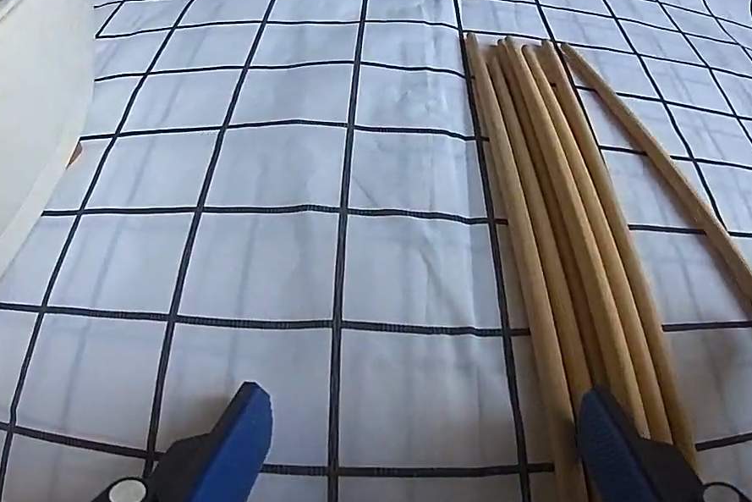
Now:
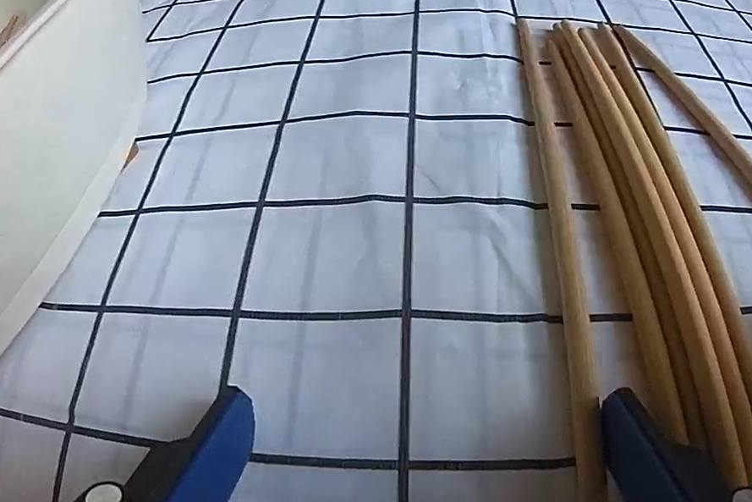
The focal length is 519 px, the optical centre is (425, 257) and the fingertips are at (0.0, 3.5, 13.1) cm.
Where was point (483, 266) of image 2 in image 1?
[413, 279]
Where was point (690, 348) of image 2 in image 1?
[608, 361]
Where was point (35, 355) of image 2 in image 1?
out of view
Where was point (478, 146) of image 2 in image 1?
[413, 160]
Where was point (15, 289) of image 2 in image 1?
out of view
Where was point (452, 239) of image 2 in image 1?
[384, 251]
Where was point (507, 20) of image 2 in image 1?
[451, 34]
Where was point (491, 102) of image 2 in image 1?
[429, 115]
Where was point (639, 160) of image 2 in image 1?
[570, 177]
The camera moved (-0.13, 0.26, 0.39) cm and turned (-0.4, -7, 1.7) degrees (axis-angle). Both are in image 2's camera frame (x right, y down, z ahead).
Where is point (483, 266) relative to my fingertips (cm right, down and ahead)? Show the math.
Same point in image 1: (413, 279)
Lens distortion: small
Without the rotation = (413, 279) rotated by (0.4, 7, -1.7) degrees = (477, 275)
Parallax in y = 275 - 266 = 9 px, too small to triangulate
Depth by eye ~ 14.3 cm
Right of the camera = (x - centre x) * depth / focal length = (483 - 425) * 14.3 / 519 = 1.6 cm
Down from the camera = (y - centre y) * depth / focal length = (266 - 257) * 14.3 / 519 = 0.2 cm
From the fingertips = (right, down, depth) - fingertips = (1.6, 0.2, 14.3) - (0.0, 3.5, 13.1) = (1.6, -3.3, 1.2) cm
If I closed now, would that point be between the fingertips? no
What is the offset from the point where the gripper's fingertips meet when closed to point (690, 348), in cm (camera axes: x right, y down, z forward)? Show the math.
Same point in image 1: (608, 361)
Lens distortion: too large to triangulate
Depth by eye ~ 11.9 cm
Right of the camera ~ 6.8 cm
Down from the camera ~ 2.3 cm
From the fingertips = (right, down, depth) - fingertips = (6.8, 2.3, 11.9) - (0.0, 3.5, 13.1) = (6.8, -1.2, -1.2) cm
If I closed now, would that point be between the fingertips? no
